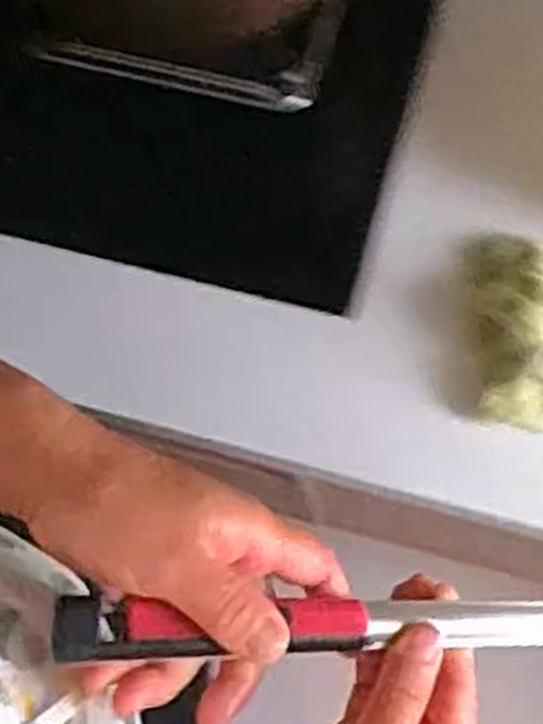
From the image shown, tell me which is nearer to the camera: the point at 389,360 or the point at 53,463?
the point at 53,463

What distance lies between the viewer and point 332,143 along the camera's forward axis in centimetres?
92.6

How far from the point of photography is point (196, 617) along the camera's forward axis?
0.368 metres

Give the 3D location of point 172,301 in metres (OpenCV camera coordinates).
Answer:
(-0.068, -0.045, 0.686)

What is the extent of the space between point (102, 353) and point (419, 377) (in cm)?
22.8

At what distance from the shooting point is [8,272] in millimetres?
697

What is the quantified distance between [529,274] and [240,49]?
27.6 centimetres

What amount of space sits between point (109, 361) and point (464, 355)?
0.834 feet

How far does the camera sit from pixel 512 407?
61.3 centimetres

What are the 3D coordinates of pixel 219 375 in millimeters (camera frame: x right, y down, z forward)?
(-36, 8, 698)

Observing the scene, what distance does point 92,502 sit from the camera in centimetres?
36.5

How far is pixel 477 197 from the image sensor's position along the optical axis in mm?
701

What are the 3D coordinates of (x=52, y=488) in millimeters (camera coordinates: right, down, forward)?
(-80, 46, 370)

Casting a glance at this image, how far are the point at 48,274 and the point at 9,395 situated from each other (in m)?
0.321

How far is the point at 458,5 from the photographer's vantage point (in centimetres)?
73.8

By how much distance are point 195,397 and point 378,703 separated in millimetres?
361

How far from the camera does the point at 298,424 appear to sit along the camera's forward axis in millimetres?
722

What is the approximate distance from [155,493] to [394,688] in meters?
0.124

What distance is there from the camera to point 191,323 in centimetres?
68.6
